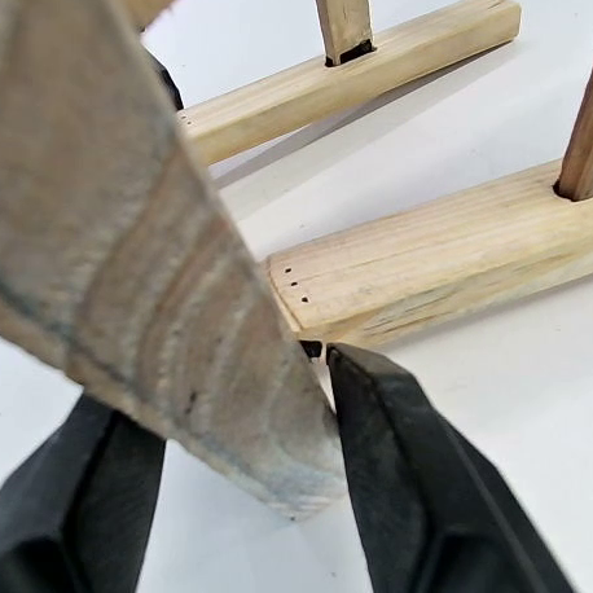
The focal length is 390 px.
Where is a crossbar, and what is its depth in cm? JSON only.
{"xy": [338, 11], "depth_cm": 21.2}
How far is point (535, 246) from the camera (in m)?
0.113
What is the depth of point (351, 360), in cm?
7.8
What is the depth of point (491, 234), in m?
0.119
